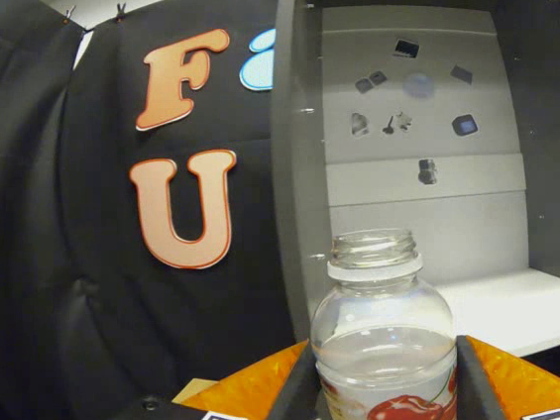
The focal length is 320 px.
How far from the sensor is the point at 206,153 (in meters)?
0.778

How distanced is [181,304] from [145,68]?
750 millimetres

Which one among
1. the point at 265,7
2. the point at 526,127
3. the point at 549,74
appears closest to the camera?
the point at 549,74

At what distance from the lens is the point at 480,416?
0.068 metres

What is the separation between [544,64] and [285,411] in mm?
566

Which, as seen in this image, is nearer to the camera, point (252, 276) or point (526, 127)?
point (526, 127)

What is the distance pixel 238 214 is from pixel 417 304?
0.680 metres

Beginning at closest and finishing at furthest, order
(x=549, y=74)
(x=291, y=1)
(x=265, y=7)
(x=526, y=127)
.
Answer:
(x=291, y=1), (x=549, y=74), (x=526, y=127), (x=265, y=7)

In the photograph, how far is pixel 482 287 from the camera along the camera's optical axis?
1.383 ft

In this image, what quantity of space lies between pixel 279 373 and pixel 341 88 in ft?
1.715

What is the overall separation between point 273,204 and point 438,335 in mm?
661

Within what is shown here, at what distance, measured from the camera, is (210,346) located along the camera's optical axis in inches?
32.03

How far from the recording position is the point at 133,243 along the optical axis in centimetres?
82.6

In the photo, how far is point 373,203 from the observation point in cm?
51.0

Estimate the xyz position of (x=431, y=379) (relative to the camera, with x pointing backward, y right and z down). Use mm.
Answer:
(-98, 53, 78)

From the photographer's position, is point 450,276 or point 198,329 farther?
point 198,329

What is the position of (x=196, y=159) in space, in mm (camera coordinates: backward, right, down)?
(-781, -217, -137)

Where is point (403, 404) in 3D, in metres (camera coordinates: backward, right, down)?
(-0.099, 0.041, 0.091)

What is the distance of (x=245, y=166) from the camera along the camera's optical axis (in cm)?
76.5

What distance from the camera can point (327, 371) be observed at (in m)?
0.116

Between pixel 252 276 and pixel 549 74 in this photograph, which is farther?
pixel 252 276

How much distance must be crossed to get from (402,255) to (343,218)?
0.407 metres

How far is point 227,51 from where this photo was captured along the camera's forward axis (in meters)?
0.768
